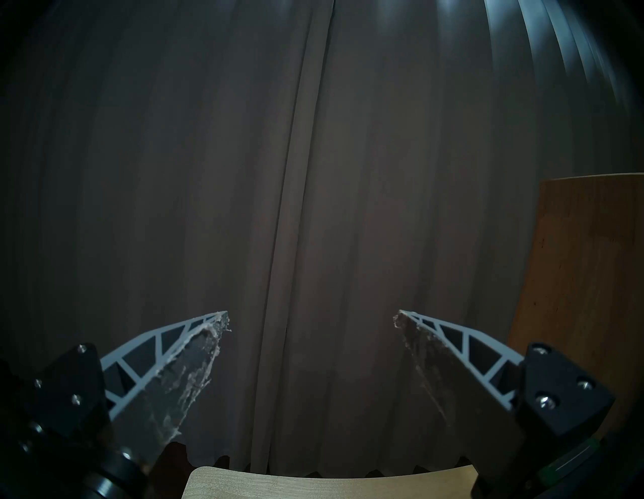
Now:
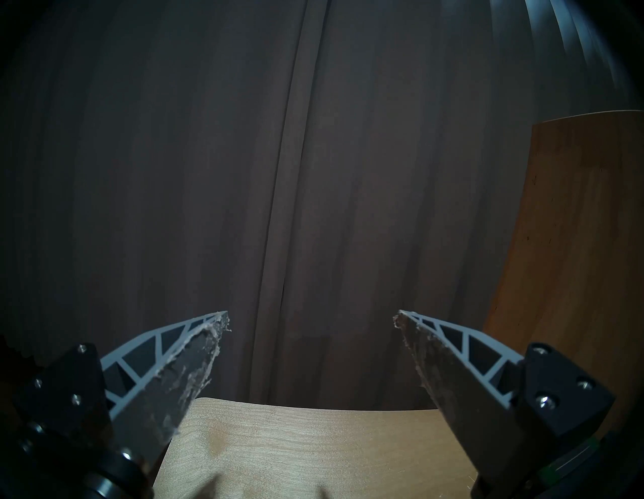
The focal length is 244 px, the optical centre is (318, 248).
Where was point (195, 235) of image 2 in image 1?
[198, 276]
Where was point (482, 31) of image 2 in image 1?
[482, 62]
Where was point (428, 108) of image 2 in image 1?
[429, 145]
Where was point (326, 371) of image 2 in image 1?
[331, 413]
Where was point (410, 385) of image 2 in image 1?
[418, 424]
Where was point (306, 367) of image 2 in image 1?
[310, 409]
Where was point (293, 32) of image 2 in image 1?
[294, 73]
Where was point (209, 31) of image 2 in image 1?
[211, 72]
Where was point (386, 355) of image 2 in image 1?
[393, 395]
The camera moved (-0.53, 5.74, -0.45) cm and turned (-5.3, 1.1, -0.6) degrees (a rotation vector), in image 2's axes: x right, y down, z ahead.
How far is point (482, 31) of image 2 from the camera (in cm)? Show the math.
In image 1: (482, 62)
Lens distortion: too large to triangulate
Estimated depth ≈ 72.6 cm
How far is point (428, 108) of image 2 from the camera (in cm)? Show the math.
In image 1: (429, 145)
Lens distortion: too large to triangulate
Estimated depth ≈ 77.0 cm
